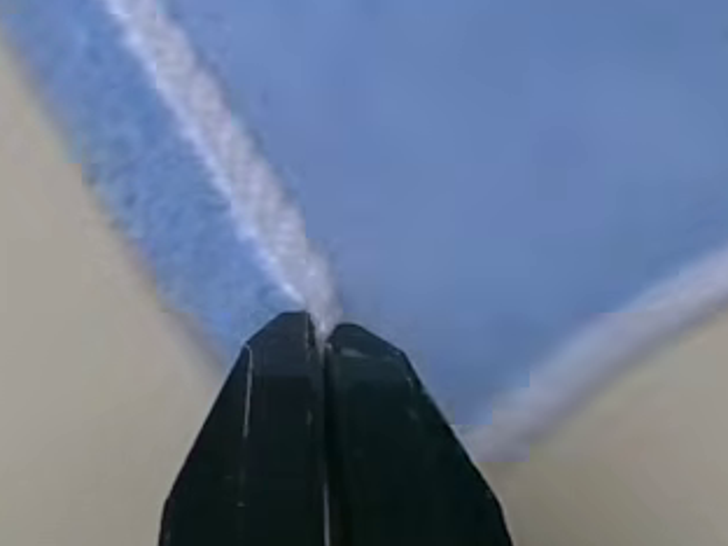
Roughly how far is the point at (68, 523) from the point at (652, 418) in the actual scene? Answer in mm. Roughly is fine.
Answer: 96
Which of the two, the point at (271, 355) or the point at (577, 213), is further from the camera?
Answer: point at (577, 213)
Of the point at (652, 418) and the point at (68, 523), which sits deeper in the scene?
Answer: point at (652, 418)
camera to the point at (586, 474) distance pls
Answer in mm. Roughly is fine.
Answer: 154
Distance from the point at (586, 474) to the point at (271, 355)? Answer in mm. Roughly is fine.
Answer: 67
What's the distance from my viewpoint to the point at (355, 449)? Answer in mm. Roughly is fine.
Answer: 93
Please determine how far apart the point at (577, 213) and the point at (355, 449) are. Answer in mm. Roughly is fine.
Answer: 84
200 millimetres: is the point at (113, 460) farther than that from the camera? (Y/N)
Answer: N
